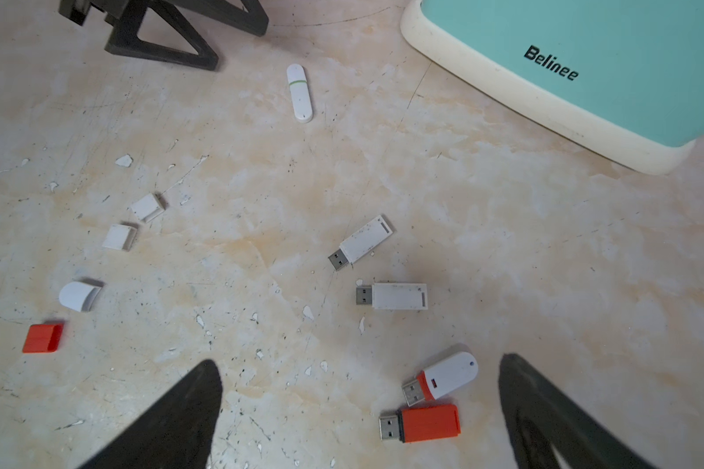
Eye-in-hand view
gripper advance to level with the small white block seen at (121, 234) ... 0.130 meters
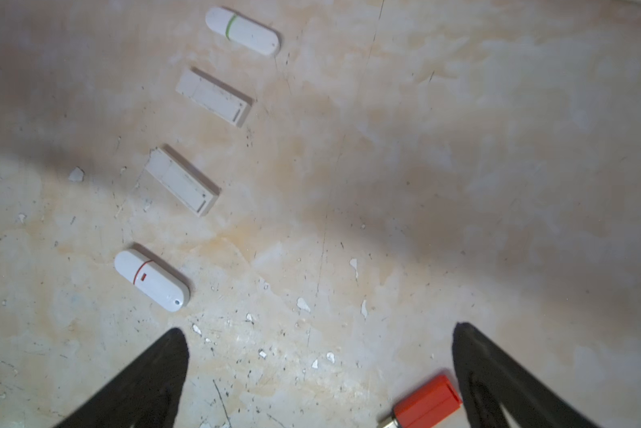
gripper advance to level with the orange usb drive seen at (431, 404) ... 0.033 meters
